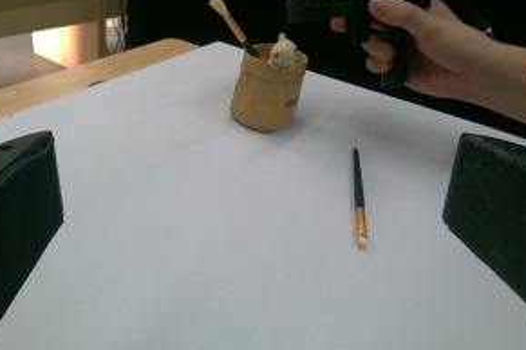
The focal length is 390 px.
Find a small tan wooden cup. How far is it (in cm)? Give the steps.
Location: (268, 87)
Opposite edges: (237, 79), (300, 96)
Apparent size = sqrt((300 - 237)^2 + (96 - 79)^2) = 65 px
True size ≈ 7.2 cm
Depth = focal length * true size / apparent size = 390 * 7.2 / 65 = 43.2 cm
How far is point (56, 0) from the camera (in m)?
1.728
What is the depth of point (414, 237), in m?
0.321
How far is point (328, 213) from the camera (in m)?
0.333
